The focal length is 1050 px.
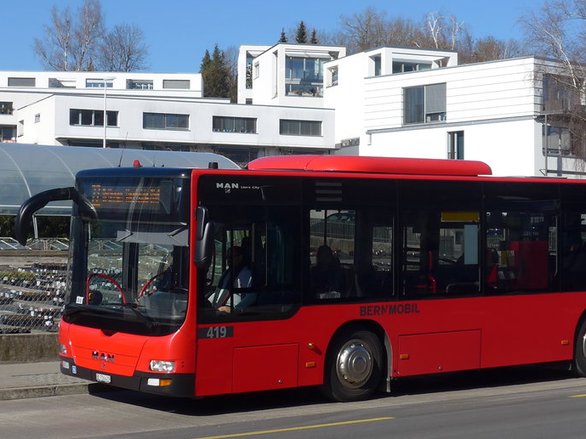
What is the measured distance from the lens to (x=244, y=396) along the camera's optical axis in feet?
46.4

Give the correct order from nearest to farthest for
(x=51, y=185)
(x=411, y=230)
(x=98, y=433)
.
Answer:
1. (x=98, y=433)
2. (x=411, y=230)
3. (x=51, y=185)

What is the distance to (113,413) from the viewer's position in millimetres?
12642

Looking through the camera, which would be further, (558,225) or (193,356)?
(558,225)

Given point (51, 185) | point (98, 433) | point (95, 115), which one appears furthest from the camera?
point (95, 115)

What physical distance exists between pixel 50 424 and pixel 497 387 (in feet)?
20.9

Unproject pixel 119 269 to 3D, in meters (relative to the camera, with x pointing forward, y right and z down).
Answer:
(12.33, -1.98, 0.57)

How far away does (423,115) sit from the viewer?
66795 millimetres

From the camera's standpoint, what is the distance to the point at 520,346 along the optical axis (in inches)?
575

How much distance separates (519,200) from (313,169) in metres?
3.14

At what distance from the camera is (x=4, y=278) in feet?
82.0

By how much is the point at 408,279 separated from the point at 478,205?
1.57 metres

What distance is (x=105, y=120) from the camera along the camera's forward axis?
7608cm

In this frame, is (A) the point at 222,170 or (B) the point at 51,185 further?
(B) the point at 51,185

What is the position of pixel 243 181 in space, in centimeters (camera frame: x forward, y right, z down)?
(1221, -56, -44)

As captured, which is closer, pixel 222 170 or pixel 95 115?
pixel 222 170

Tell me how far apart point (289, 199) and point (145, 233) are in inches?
69.1

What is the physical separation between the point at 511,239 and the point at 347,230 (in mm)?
2744

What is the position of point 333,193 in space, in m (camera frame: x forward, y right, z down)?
(13.01, 0.50, -0.33)

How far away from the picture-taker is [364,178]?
13281 millimetres

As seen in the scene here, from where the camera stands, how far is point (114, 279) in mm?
12379

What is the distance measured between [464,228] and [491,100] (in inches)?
1903

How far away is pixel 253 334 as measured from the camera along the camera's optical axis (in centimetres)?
1224
